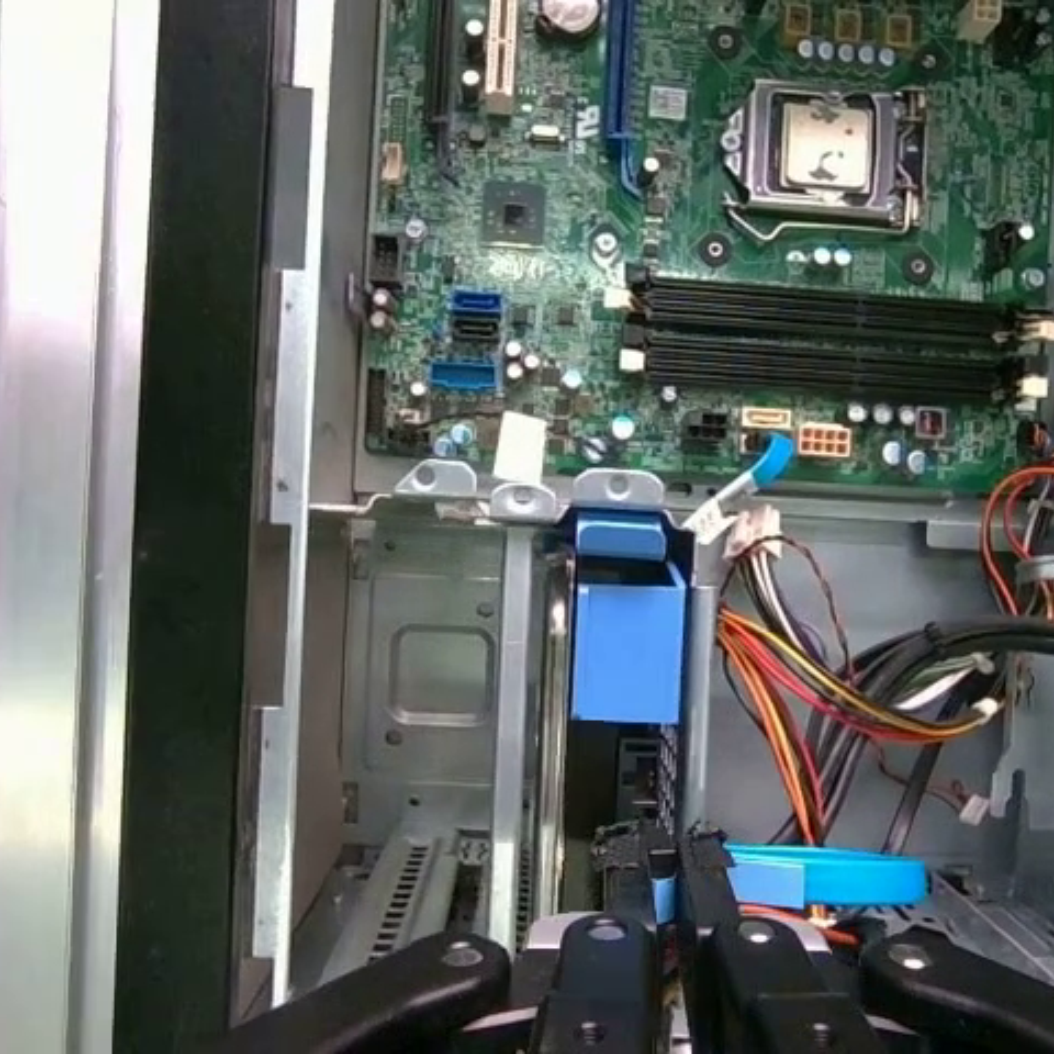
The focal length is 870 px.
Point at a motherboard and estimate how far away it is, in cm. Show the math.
Position in the image: (679, 231)
Endpoints: (369, 236), (1049, 248)
Size in the image = sqrt((1049 - 369)**2 + (248 - 236)**2) = 680 px
Physical size ~ 25.0 cm
Depth = focal length * physical size / size in the image = 870 * 25.0 / 680 = 32.0 cm
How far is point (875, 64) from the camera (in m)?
0.316
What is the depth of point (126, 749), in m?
0.145
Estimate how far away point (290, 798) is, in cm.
15.5
